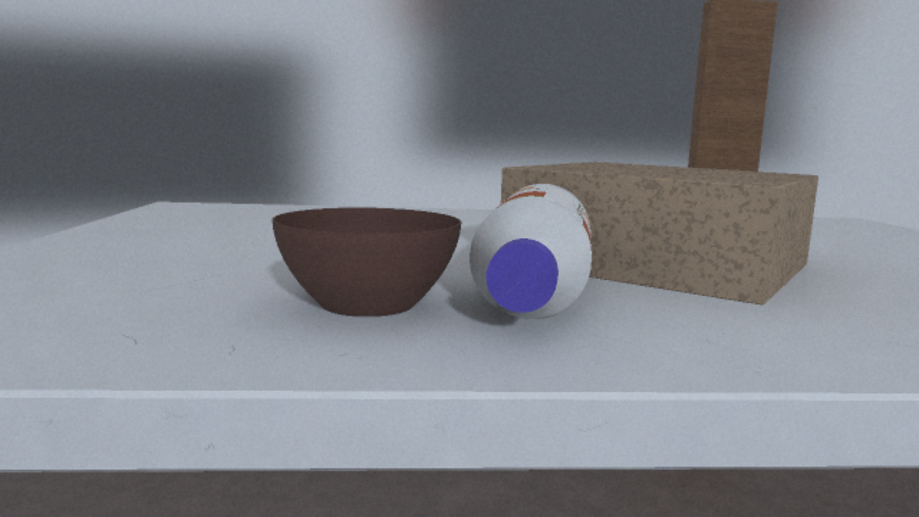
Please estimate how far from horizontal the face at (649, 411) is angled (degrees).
90
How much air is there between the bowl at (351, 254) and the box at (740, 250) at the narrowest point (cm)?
9.4
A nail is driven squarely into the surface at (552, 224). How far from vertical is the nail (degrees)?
41
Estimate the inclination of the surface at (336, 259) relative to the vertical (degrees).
18
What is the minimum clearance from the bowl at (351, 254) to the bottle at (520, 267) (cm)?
0.7
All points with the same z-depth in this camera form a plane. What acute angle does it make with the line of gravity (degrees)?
11
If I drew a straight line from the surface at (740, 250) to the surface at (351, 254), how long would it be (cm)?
21.7
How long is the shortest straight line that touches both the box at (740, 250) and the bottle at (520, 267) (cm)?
1.0
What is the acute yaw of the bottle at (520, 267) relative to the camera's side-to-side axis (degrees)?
80
